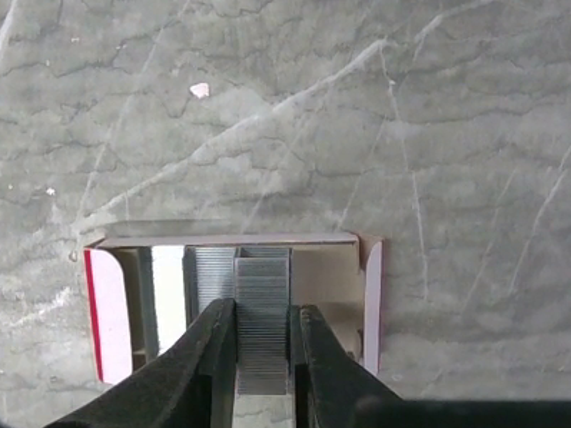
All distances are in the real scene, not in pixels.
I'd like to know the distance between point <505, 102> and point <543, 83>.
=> 1 cm
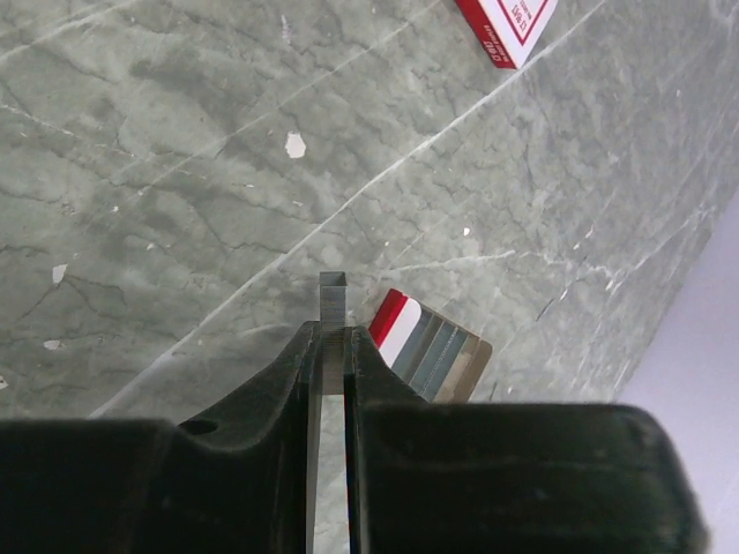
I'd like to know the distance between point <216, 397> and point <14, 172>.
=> 8 cm
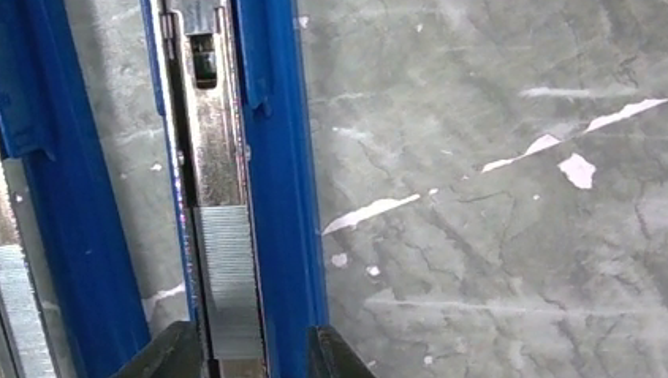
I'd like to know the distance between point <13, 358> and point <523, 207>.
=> 13 cm
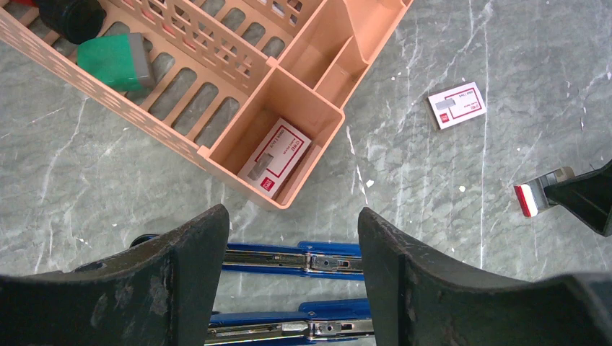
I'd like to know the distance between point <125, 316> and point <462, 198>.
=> 35 cm
